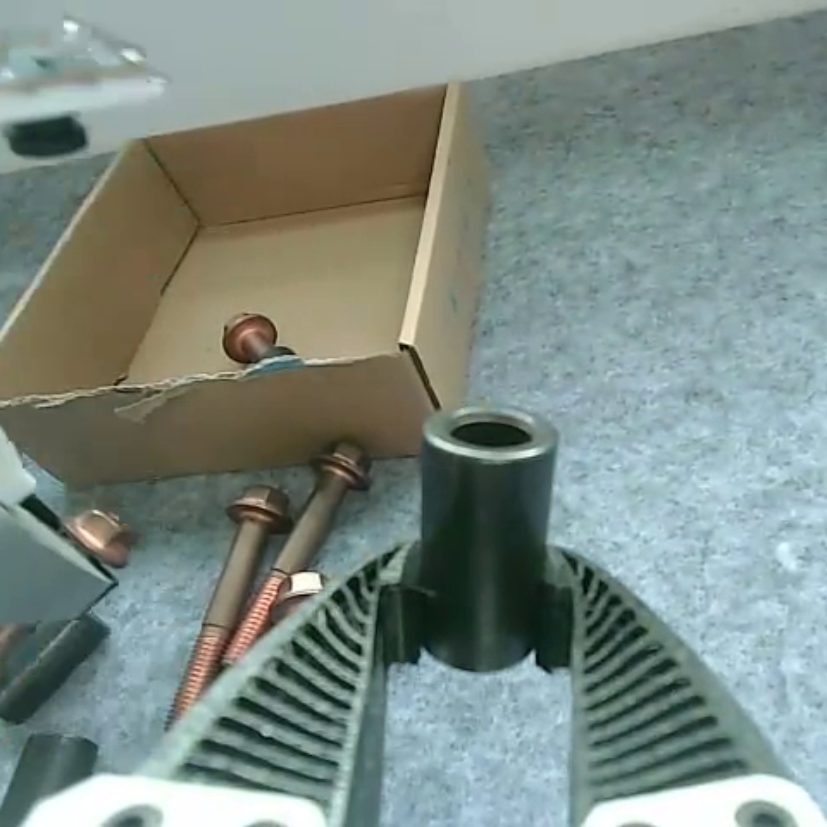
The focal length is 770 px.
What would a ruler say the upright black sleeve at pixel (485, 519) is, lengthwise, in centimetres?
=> 3.8cm
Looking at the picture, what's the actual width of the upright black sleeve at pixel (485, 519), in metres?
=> 0.017m
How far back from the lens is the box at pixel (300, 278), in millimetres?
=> 335mm
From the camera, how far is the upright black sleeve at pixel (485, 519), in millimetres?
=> 100mm
